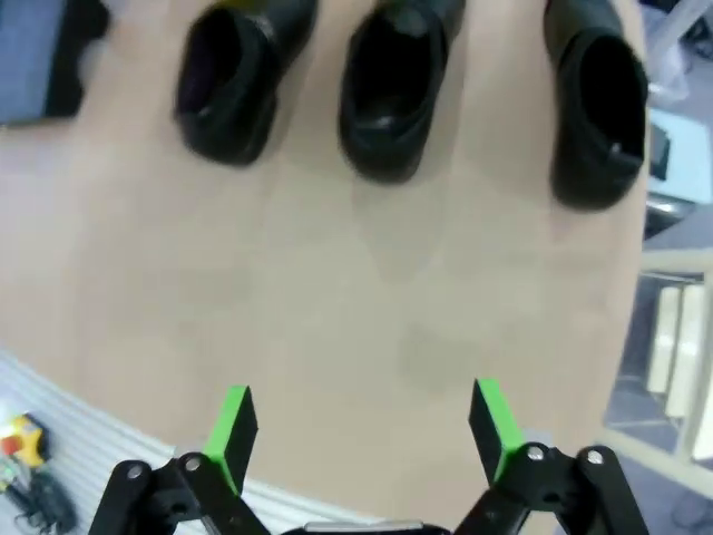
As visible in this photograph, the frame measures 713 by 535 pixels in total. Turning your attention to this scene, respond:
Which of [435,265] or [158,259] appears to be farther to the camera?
[158,259]

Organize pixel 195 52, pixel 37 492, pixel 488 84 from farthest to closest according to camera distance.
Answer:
pixel 37 492 → pixel 488 84 → pixel 195 52

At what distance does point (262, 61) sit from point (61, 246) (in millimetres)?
346

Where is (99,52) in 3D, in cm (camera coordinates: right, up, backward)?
(-35.1, 30.7, -41.5)

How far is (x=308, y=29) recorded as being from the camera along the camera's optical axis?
13.65 inches

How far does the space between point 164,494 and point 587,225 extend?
0.354 meters

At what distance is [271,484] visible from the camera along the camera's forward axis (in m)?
0.361

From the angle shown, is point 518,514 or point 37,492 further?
point 37,492

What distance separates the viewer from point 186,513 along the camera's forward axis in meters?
0.086

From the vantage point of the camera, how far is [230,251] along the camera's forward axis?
37.0 centimetres

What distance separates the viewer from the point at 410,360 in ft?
1.112

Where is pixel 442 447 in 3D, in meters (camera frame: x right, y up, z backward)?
(0.078, -0.152, -0.332)

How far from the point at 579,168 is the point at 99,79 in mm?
554

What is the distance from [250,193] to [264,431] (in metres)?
0.228

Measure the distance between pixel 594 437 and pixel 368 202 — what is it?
11.87 inches

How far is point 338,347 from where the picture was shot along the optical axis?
35.0 centimetres

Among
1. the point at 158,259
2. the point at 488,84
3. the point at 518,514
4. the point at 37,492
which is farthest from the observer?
the point at 37,492

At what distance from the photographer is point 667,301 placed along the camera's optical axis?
2.896 feet

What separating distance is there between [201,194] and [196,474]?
0.338 m

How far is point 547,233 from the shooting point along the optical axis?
319mm

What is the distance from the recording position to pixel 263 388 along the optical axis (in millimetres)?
362

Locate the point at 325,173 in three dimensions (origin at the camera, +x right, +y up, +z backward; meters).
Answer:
(-0.026, 0.092, -0.354)

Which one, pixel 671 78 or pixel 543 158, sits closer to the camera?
pixel 543 158
